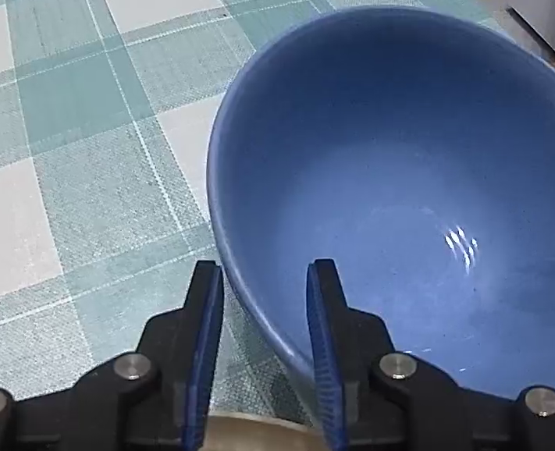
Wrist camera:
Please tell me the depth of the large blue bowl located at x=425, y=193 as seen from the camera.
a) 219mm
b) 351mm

a) 219mm

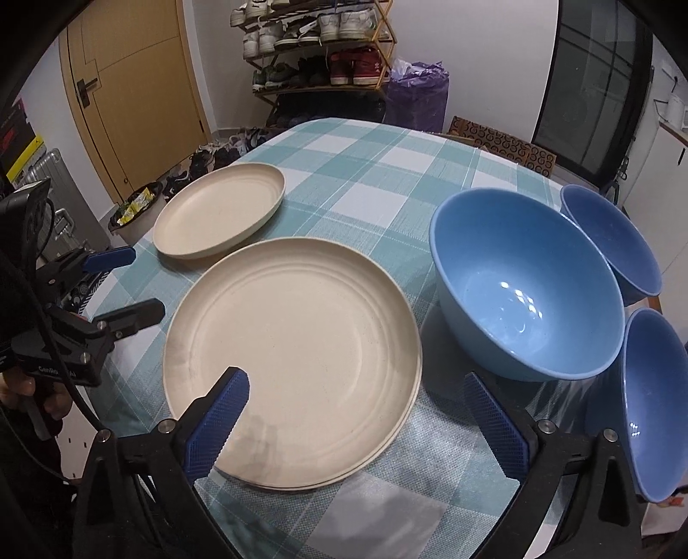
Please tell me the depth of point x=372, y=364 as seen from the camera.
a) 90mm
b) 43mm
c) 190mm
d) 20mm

c) 190mm

